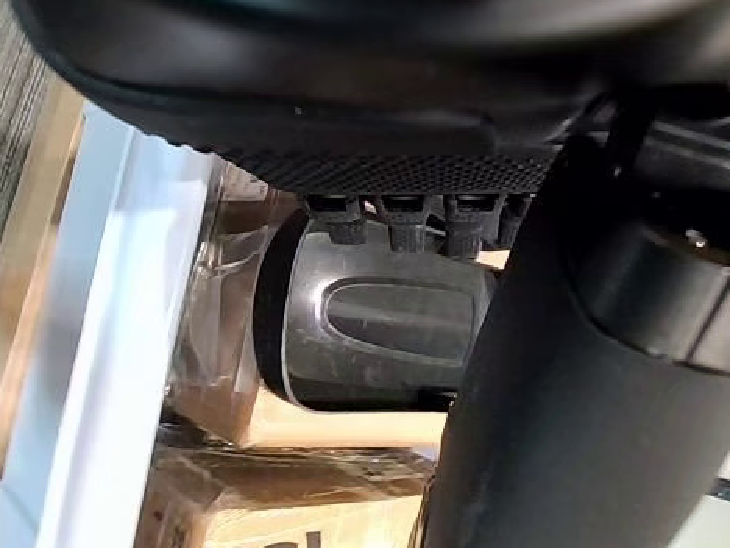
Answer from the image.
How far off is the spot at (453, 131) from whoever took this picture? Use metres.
approximately 0.060 m

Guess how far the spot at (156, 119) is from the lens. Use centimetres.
approximately 6.6 cm

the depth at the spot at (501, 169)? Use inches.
approximately 3.2 in

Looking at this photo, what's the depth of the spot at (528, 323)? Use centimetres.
approximately 6.2 cm

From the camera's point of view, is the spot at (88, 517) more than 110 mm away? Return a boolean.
true

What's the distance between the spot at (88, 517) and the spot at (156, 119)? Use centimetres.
approximately 16.0 cm

